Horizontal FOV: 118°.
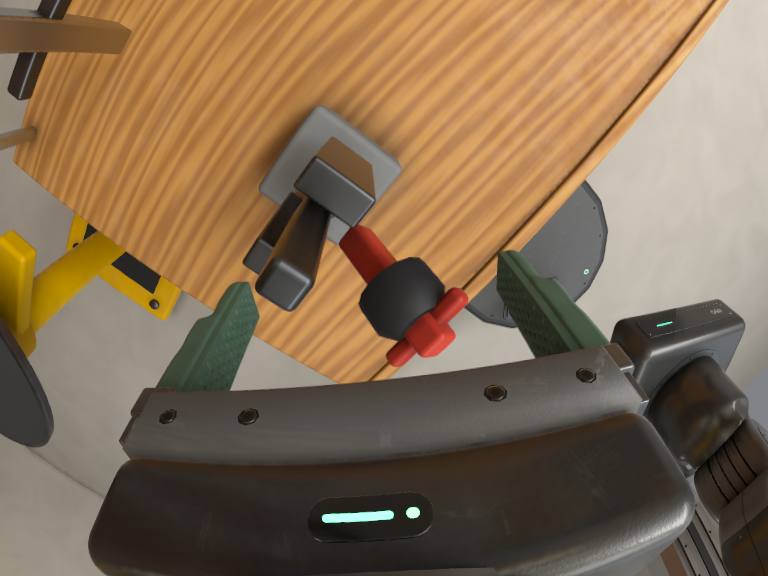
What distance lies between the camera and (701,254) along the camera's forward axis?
4.481 ft

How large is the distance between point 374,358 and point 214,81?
18.00 inches

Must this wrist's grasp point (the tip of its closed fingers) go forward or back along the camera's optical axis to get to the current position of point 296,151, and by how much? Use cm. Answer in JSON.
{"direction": "forward", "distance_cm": 20.8}

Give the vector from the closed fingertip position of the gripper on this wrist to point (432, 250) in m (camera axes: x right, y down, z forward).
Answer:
(0.069, -0.049, 0.329)

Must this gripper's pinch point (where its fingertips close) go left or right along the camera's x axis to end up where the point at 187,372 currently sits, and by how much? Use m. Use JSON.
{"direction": "left", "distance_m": 0.057}

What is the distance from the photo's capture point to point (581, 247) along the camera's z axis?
3.434ft

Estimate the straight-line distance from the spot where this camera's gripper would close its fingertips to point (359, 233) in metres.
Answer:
0.13

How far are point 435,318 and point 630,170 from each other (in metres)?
1.39

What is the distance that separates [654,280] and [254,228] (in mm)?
1725

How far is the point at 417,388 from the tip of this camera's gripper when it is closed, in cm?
9.4

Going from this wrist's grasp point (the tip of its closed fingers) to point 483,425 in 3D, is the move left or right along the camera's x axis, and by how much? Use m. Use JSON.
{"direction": "right", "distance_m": 0.022}

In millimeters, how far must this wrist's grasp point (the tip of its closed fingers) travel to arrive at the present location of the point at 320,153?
114

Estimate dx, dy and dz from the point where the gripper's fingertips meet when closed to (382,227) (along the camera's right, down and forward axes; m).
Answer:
(0.002, -0.077, 0.310)

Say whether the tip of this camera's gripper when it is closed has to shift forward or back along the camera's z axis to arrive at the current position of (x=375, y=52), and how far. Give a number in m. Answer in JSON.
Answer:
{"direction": "forward", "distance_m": 0.204}

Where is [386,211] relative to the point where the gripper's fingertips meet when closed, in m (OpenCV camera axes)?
(0.007, -0.096, 0.300)

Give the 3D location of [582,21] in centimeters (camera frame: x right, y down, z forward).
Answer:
(25.5, -34.2, 34.3)

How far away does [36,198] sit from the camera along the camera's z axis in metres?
1.07

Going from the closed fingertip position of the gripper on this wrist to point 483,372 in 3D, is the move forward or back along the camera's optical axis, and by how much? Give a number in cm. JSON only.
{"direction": "back", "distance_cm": 8.9}

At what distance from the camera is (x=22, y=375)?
364 mm

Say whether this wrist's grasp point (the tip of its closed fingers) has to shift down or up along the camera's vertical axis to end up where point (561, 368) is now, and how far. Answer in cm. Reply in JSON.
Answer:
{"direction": "down", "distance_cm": 1.8}
